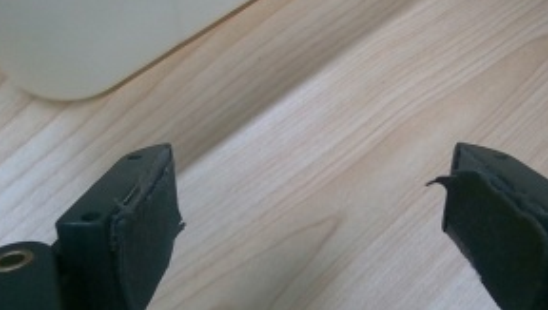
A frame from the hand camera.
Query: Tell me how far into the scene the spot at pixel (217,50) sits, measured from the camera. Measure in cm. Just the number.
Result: 16.9
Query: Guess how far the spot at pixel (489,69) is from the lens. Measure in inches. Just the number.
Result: 7.0
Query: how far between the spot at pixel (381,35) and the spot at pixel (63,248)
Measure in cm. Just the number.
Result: 15.3
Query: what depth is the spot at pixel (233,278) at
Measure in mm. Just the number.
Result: 134
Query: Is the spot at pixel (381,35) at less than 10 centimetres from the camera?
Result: no
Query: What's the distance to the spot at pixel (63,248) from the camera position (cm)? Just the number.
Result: 7.1
